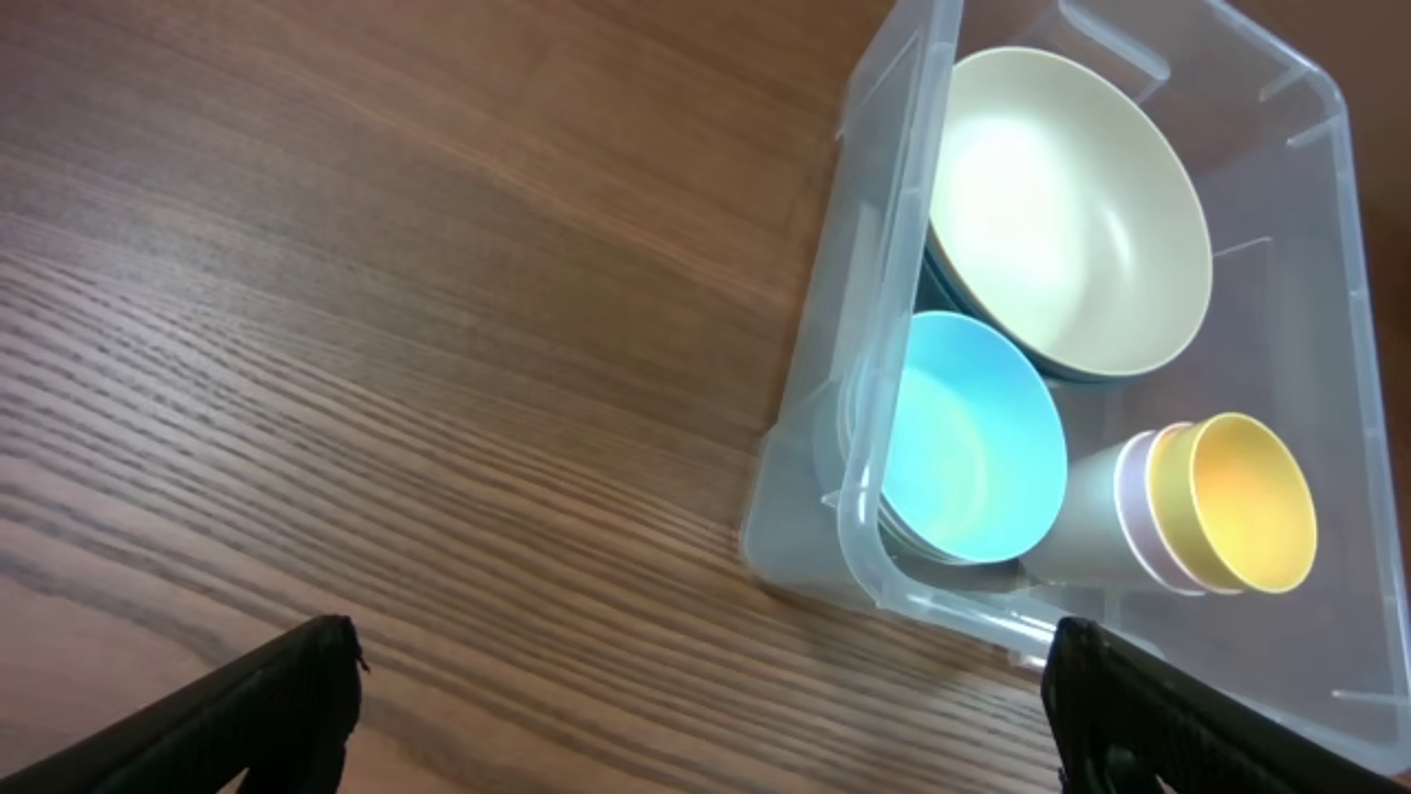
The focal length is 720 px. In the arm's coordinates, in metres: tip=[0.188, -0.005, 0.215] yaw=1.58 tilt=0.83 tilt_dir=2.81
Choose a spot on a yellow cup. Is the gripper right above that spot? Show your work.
Yellow cup: at (1231, 499)
Where the gripper would land: (510, 636)
Offset right in the image ≈ 0.292 m
Offset up in the image ≈ 0.059 m
Image right, in the arm's axes = (cos(yaw), sin(yaw)) = (cos(1.58), sin(1.58)) = (-0.009, 1.000)
Image up, in the arm's axes = (-sin(yaw), cos(yaw)) = (-1.000, -0.009)
Move = offset right × image right + offset up × image up = 0.292 × (-0.009, 1.000) + 0.059 × (-1.000, -0.009) = (-0.062, 0.291) m
Target = tip + move = (0.188, -0.005) + (-0.062, 0.291) = (0.126, 0.286) m
Distance to move = √((-0.062)² + 0.291²) = 0.298 m
Lined up (within 0.02 m)? 0.298 ≥ 0.02, so no
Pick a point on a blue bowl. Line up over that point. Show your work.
Blue bowl: at (977, 453)
Where the gripper would land: (510, 636)
Offset right in the image ≈ 0.225 m
Offset up in the image ≈ 0.093 m
Image right, in the arm's axes = (cos(yaw), sin(yaw)) = (cos(1.58), sin(1.58)) = (-0.009, 1.000)
Image up, in the arm's axes = (-sin(yaw), cos(yaw)) = (-1.000, -0.009)
Move = offset right × image right + offset up × image up = 0.225 × (-0.009, 1.000) + 0.093 × (-1.000, -0.009) = (-0.095, 0.224) m
Target = tip + move = (0.188, -0.005) + (-0.095, 0.224) = (0.093, 0.219) m
Distance to move = √((-0.095)² + 0.224²) = 0.243 m
Already lined up (within 0.02 m)? 0.243 ≥ 0.02, so no
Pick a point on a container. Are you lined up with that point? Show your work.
Container: at (1301, 649)
Where the gripper would land: (510, 636)
Offset right in the image ≈ 0.344 m
Offset up in the image ≈ -0.003 m
Image right, in the arm's axes = (cos(yaw), sin(yaw)) = (cos(1.58), sin(1.58)) = (-0.009, 1.000)
Image up, in the arm's axes = (-sin(yaw), cos(yaw)) = (-1.000, -0.009)
Move = offset right × image right + offset up × image up = 0.344 × (-0.009, 1.000) + (-0.003) × (-1.000, -0.009) = (0.000, 0.344) m
Target = tip + move = (0.188, -0.005) + (0.000, 0.344) = (0.188, 0.339) m
Distance to move = √(0.000² + 0.344²) = 0.344 m
Lined up (within 0.02 m)? 0.344 ≥ 0.02, so no
